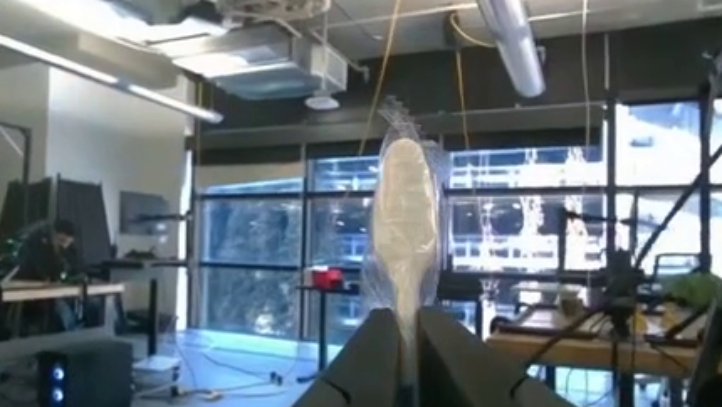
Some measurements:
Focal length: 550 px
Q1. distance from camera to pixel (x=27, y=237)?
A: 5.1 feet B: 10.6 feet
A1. B

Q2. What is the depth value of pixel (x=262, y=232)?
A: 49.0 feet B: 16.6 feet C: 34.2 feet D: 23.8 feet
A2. B

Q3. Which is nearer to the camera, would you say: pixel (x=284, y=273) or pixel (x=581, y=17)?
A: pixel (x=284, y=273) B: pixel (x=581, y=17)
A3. B

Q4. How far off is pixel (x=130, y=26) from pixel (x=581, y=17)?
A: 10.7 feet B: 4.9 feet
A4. A

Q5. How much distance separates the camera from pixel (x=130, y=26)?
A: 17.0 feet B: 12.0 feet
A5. B

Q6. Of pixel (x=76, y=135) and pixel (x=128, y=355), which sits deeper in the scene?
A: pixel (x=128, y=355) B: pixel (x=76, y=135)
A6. B

